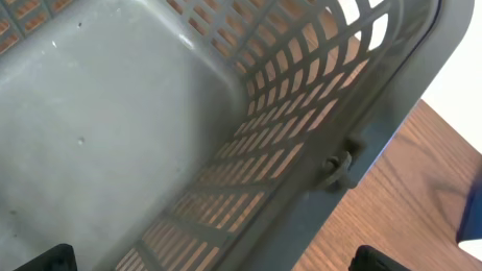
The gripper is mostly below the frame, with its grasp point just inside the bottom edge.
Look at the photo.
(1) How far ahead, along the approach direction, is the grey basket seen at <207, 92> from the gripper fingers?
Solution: 323 millimeters
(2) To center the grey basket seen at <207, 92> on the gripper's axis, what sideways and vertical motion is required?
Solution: left by 5 millimeters / down by 51 millimeters
